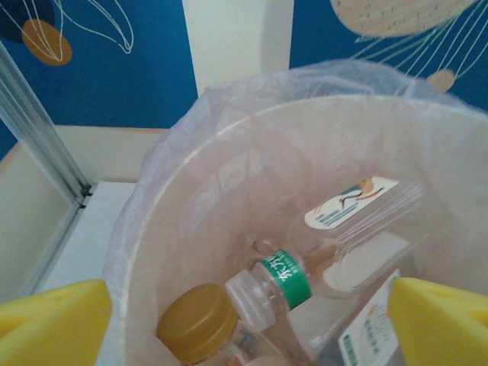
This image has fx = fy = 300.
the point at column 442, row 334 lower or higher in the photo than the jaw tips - lower
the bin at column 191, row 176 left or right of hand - left
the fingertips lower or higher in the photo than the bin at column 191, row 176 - lower
